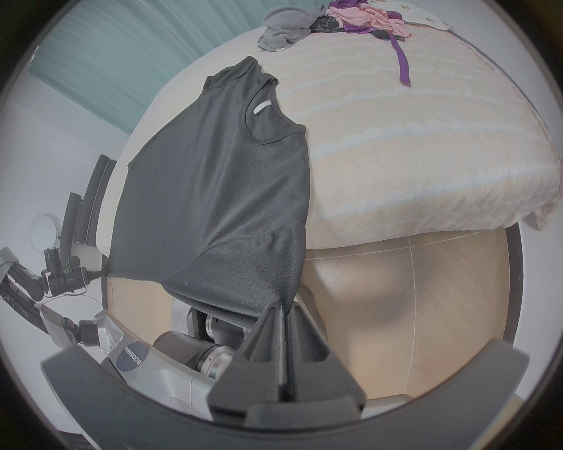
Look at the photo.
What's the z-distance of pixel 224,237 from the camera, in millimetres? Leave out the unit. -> 180
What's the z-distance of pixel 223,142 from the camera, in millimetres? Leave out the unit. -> 219
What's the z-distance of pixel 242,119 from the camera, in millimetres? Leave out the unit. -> 214
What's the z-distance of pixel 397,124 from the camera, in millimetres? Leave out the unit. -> 132
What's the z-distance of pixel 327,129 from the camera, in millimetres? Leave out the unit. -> 162
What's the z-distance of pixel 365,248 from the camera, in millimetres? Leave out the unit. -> 485
